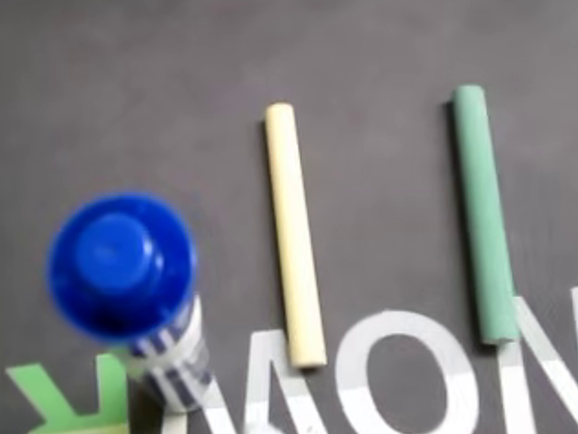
range to pixel 161,33 - 0.222 m
front-most of pixel 125,312, pixel 491,376 - Pixel 125,312
pixel 363,79 distance from lens - 0.223 m
3D distance between pixel 207,74 and pixel 125,312 - 0.158 m
distance camera to pixel 328,94 - 0.219 m
depth to pixel 207,74 - 0.218 m
estimated depth of pixel 401,130 - 0.217 m
